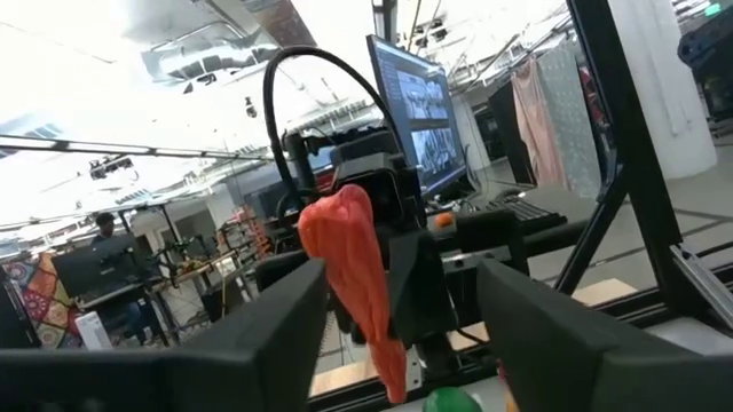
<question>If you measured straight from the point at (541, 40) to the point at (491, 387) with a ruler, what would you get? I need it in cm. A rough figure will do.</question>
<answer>About 532 cm.</answer>
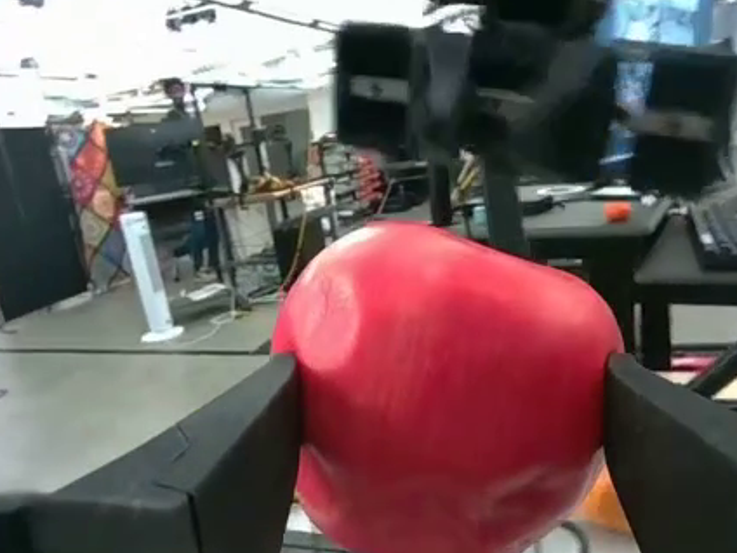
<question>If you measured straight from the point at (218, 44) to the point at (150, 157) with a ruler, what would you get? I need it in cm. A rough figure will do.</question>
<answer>About 151 cm.</answer>
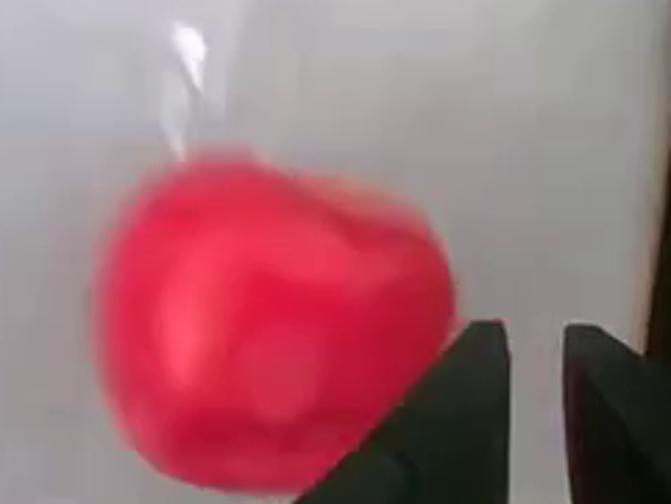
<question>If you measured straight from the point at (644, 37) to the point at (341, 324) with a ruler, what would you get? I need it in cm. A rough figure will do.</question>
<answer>About 15 cm.</answer>
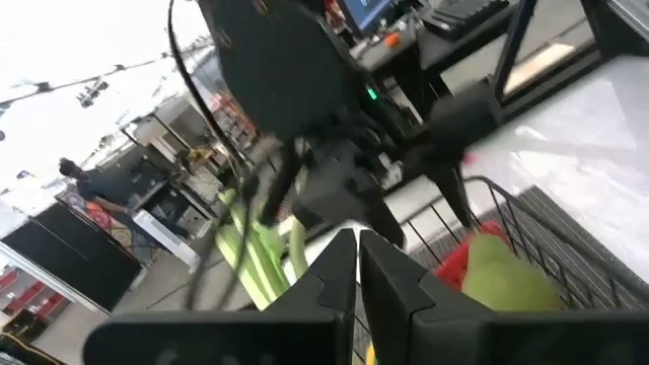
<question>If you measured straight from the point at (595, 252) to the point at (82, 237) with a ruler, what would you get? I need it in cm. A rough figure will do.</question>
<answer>About 489 cm.</answer>
